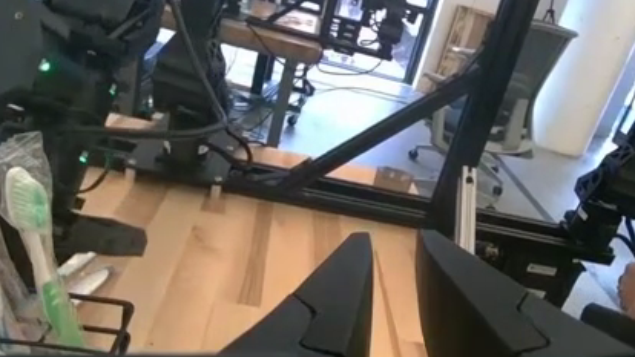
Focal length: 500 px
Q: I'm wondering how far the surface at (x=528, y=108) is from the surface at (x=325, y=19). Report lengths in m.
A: 1.09 meters
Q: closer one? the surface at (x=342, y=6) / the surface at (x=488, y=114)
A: The surface at (x=488, y=114)
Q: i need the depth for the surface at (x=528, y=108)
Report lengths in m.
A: 2.39 meters
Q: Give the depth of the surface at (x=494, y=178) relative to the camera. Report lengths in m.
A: 3.26 meters
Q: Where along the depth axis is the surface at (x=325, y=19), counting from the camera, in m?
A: 2.15 meters
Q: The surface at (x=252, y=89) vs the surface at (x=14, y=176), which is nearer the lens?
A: The surface at (x=14, y=176)
